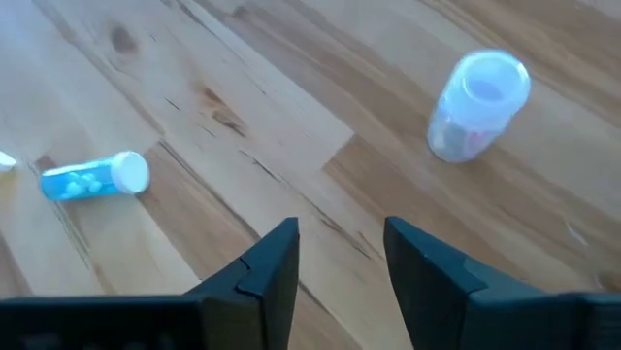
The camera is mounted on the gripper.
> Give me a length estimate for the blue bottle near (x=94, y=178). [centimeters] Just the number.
7.3
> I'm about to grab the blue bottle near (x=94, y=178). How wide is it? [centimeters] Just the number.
2.4
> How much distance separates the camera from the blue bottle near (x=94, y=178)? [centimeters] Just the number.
20.3
